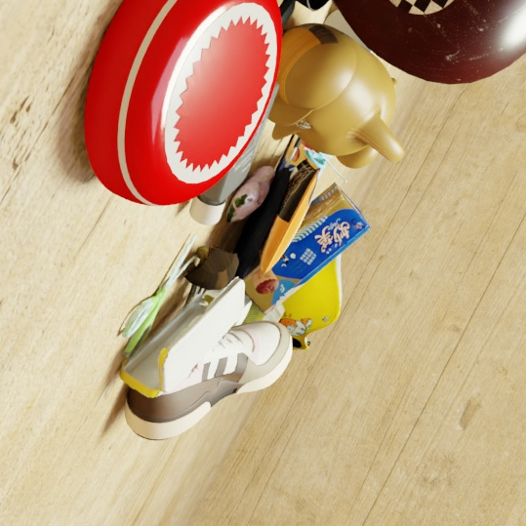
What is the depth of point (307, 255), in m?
1.341
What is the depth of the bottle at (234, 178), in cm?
96.0
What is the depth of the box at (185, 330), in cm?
115.0
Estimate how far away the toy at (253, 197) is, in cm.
122.7
